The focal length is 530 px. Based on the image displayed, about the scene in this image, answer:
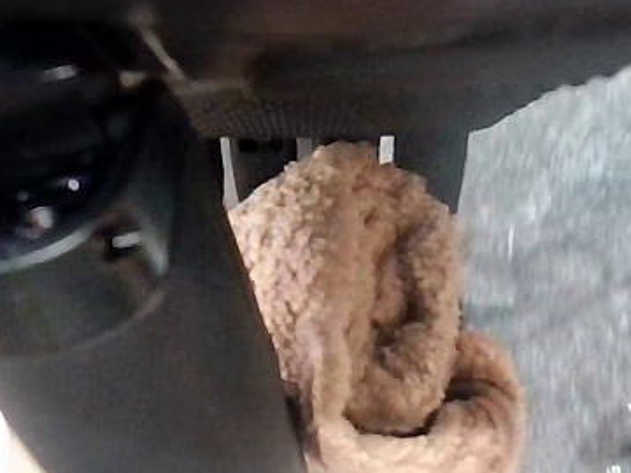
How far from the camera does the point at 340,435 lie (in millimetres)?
77

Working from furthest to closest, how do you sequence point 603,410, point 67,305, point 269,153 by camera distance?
point 603,410
point 269,153
point 67,305

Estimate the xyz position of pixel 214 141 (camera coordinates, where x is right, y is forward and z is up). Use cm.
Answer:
(-1.5, 8.0, 1.4)

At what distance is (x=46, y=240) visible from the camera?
0.154 ft

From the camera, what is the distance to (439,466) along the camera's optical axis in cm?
7.8

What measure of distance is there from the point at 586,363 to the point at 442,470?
0.435 meters

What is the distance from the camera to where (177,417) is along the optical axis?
0.060m

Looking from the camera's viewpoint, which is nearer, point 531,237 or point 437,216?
point 437,216

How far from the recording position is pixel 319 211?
86 millimetres

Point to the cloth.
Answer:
[381, 312]

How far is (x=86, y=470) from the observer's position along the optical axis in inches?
2.43

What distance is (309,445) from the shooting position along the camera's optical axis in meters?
0.077

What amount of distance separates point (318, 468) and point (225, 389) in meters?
0.026

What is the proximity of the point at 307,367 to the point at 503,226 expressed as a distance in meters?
0.478

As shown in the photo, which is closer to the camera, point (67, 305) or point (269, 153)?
point (67, 305)

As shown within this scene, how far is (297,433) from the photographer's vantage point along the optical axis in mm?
77

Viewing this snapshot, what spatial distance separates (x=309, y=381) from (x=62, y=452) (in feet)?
0.112

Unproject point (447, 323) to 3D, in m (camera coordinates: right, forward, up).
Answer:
(0.020, 0.082, -0.013)
